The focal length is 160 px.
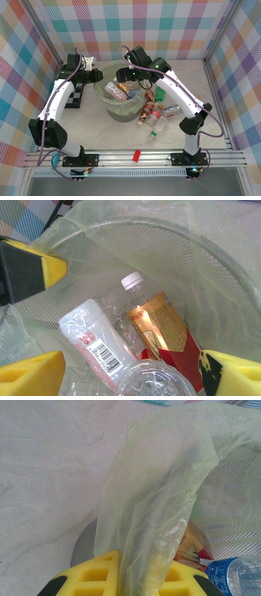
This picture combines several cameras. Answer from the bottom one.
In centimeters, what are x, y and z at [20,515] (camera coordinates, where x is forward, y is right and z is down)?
(28.1, -19.1, 3.0)

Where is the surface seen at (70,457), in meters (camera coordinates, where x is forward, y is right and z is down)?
(0.351, -0.127, -0.091)

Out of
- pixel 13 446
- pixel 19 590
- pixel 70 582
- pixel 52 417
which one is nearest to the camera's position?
pixel 70 582

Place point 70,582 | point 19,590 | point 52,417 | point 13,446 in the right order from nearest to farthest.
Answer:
point 70,582 < point 19,590 < point 13,446 < point 52,417

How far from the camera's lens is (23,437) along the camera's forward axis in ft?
1.024

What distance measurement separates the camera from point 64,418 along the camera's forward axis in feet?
1.200

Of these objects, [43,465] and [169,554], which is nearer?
[169,554]

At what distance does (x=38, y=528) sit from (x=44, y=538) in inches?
0.91

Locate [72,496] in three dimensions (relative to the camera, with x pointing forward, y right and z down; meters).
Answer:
(0.335, -0.116, -0.005)

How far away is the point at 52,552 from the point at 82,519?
82mm

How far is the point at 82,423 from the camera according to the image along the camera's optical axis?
38.6 cm

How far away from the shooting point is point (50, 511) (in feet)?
1.007

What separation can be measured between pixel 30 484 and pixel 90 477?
0.394 ft

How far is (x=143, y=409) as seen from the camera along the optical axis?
1.661 ft

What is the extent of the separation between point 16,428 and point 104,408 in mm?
225

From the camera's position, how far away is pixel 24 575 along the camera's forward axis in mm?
264

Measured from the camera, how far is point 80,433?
0.377 m

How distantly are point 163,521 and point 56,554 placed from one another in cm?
28.7

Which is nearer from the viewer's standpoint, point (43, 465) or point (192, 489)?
point (192, 489)

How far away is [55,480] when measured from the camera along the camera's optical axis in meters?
0.325

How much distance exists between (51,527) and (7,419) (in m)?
0.223

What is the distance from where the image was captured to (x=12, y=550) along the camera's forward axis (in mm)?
264
